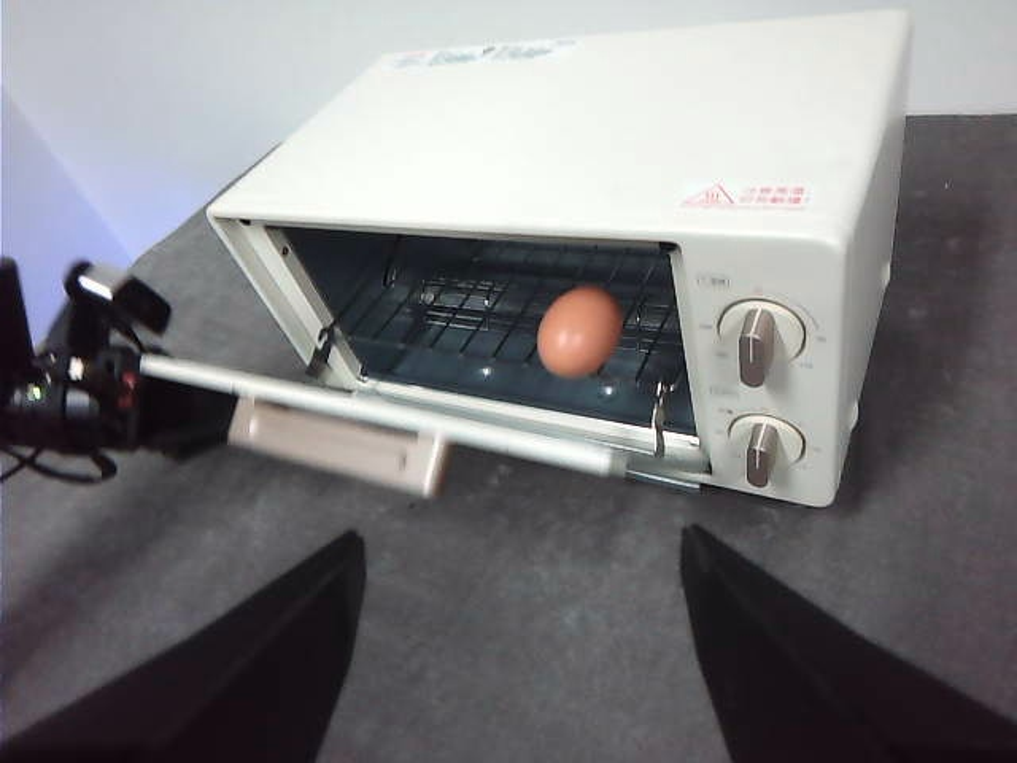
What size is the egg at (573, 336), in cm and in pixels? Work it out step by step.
True size: about 5.4 cm
Edge pixels: (545, 365), (613, 298)
Size in the image = sqrt((613 - 545)^2 + (365 - 298)^2) = 95 px
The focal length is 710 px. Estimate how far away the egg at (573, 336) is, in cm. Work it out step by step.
Distance = focal length * true size / size in the image = 710 * 5.4 / 95 = 40.4 cm
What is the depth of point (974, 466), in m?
0.408
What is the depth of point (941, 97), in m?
0.644
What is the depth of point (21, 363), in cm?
42.9
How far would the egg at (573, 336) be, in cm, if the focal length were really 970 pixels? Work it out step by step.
Distance = focal length * true size / size in the image = 970 * 5.4 / 95 = 55.1 cm
